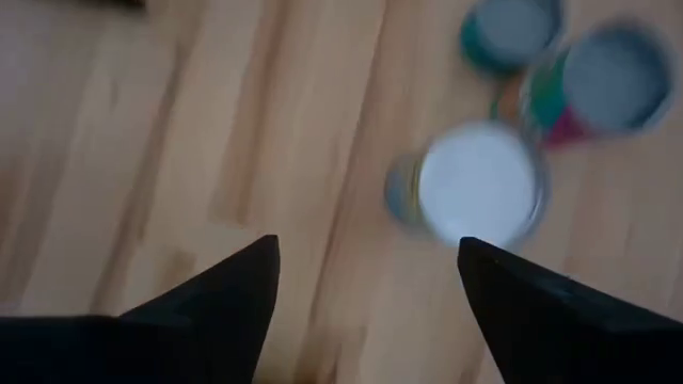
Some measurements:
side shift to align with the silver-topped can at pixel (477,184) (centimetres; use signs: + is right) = 5.8
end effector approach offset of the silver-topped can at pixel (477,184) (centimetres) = 7.1
